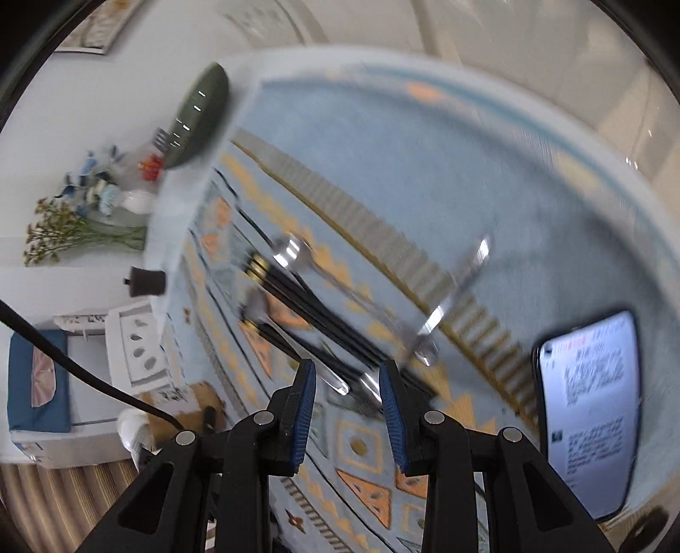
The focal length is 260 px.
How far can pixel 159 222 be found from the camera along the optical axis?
65.9 cm

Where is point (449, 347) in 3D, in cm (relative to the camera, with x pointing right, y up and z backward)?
(7.1, -3.1, -16.2)

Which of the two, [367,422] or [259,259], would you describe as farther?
[259,259]

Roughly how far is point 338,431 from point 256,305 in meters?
0.162

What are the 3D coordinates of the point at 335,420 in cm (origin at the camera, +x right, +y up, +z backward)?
(-0.6, -10.7, -22.0)

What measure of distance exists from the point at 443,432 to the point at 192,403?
0.378 meters

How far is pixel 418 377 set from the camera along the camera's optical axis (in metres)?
0.175

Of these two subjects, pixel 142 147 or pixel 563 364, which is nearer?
pixel 563 364

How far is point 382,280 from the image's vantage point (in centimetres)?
19.1

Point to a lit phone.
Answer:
(591, 413)

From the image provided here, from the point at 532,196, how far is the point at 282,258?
22.7cm

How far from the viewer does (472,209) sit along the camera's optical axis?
0.487 ft

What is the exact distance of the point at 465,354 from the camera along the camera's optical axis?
15.5 centimetres

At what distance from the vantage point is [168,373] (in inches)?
21.97

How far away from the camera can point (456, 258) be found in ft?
0.518

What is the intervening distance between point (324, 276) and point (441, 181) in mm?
124

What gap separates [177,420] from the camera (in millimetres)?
294

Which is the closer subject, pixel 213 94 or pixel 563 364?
pixel 563 364
